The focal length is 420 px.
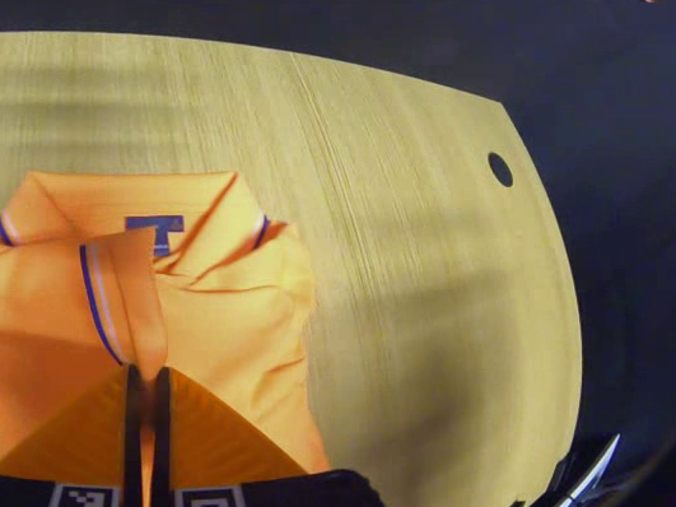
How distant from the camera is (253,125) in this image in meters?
0.330

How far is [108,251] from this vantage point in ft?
0.490

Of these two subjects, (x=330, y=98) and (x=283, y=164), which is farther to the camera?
(x=330, y=98)

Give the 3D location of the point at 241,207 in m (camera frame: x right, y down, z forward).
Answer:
(-0.070, -0.038, 0.287)

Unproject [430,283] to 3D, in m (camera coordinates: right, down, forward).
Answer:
(0.091, 0.032, 0.381)

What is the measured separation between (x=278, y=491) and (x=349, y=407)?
235 mm

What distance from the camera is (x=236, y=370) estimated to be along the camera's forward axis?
0.239 meters

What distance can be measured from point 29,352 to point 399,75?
49.6cm

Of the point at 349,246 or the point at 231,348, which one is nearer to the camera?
the point at 231,348

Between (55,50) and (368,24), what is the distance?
29.9 centimetres

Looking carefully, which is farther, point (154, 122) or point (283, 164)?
point (283, 164)

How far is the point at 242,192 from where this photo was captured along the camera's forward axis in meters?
0.291

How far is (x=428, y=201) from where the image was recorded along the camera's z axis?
0.415m

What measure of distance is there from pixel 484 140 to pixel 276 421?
0.469 m

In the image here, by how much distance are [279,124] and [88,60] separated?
184mm

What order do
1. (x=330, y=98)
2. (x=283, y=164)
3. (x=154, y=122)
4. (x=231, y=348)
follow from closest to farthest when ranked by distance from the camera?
(x=231, y=348), (x=154, y=122), (x=283, y=164), (x=330, y=98)

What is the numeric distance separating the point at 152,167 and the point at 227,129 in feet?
0.258

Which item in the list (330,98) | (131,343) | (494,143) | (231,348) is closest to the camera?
(131,343)

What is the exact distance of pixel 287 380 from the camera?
0.871ft

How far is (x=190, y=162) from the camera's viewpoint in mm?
287

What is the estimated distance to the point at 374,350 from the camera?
326 millimetres

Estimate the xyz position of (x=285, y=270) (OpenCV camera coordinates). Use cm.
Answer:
(-3.6, 1.3, 28.0)

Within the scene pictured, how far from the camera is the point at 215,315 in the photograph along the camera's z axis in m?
0.242
